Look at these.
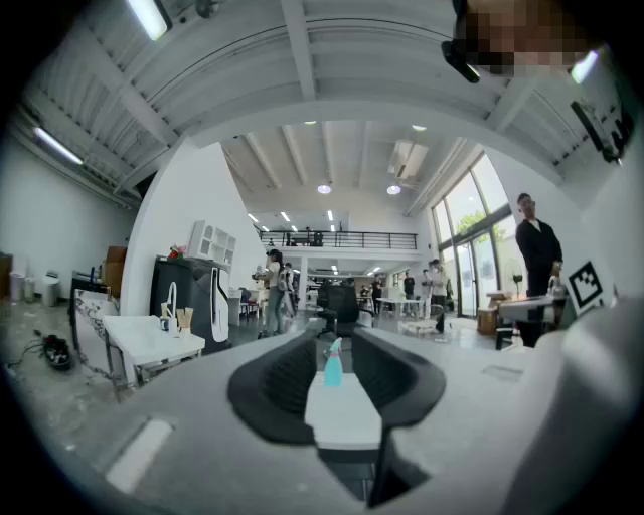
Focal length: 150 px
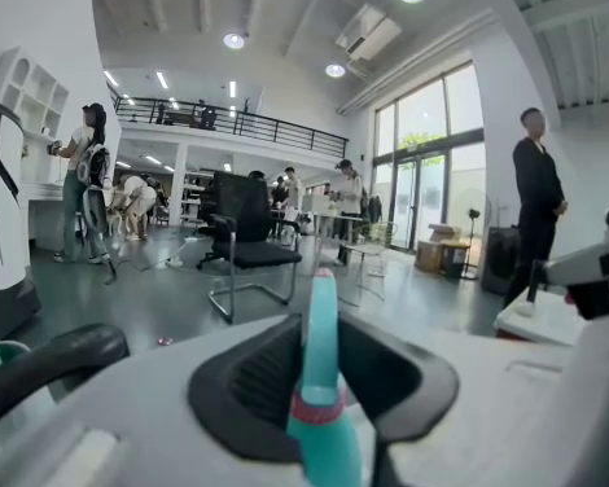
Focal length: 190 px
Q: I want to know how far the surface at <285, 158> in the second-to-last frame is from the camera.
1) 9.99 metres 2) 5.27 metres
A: 2) 5.27 metres
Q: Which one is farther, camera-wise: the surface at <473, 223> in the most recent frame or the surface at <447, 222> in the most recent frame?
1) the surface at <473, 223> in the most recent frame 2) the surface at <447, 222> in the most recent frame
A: 2) the surface at <447, 222> in the most recent frame
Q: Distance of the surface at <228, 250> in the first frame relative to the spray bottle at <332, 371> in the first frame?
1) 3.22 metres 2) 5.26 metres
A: 1) 3.22 metres
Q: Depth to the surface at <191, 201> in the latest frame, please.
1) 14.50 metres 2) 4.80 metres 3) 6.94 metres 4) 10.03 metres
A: 2) 4.80 metres
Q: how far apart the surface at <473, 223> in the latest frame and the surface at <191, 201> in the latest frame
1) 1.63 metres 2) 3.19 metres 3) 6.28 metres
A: 3) 6.28 metres
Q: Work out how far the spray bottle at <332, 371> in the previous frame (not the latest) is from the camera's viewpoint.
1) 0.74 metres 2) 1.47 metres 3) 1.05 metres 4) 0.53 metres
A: 4) 0.53 metres
